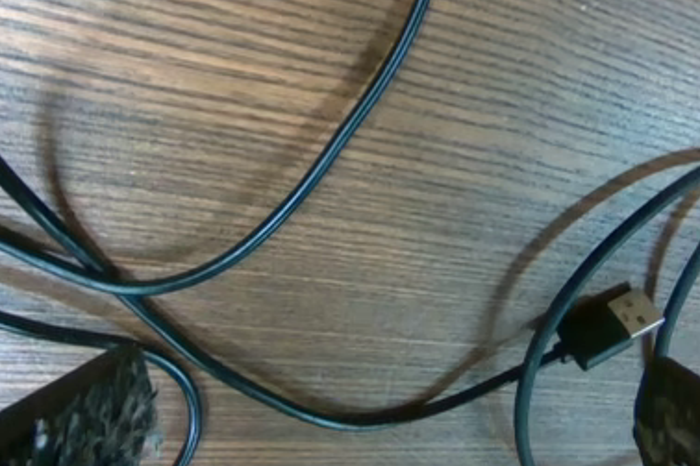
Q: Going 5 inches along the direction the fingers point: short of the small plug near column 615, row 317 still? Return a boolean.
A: false
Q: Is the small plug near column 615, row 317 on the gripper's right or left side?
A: To line up with the small plug near column 615, row 317, the gripper must shift right.
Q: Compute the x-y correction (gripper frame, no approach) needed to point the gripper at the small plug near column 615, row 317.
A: To center the small plug near column 615, row 317 on the tool axis, the gripper moves 2.4 inches right and 1.6 inches down.
